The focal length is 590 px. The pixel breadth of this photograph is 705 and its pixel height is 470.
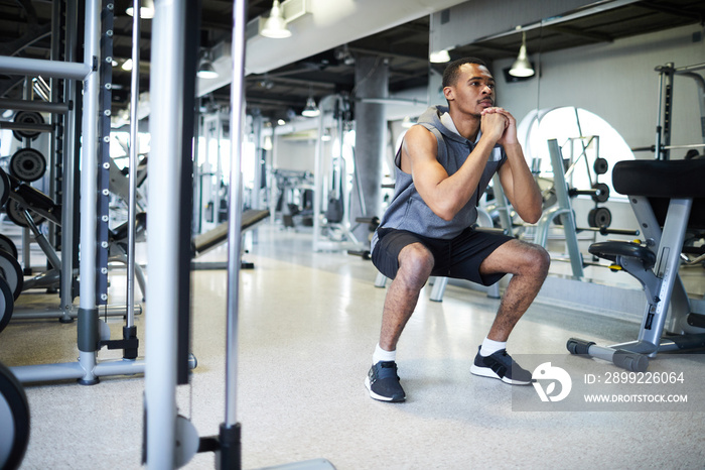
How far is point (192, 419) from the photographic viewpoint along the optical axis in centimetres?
158

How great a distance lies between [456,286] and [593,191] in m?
1.19

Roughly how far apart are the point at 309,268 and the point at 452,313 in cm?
239

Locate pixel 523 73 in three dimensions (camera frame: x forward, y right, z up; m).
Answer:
(4.40, 1.27, 1.20)

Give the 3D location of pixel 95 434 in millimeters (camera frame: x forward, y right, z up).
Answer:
(1457, -632, -489)

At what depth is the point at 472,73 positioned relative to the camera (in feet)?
6.39

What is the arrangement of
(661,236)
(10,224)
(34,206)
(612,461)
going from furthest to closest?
(10,224), (34,206), (661,236), (612,461)

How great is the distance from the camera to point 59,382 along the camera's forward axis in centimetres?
187

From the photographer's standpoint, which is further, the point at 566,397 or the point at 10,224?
the point at 10,224

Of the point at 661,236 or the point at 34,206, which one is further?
the point at 34,206

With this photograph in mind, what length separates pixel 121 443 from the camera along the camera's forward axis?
1408mm

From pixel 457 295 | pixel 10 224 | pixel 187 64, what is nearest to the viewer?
pixel 187 64

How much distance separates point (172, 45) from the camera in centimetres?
91

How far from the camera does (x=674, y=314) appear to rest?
2.70 meters

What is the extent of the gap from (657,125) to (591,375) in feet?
10.0

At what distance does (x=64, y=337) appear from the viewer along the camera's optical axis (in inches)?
99.7

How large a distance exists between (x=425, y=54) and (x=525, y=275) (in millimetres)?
8030

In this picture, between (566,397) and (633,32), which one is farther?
(633,32)

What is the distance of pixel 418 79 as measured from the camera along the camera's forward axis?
11789 mm

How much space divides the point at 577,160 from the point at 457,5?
1523 mm

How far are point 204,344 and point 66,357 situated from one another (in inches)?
20.5

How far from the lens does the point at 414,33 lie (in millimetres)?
8680

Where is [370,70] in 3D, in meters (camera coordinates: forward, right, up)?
(9.45, 0.28, 2.63)
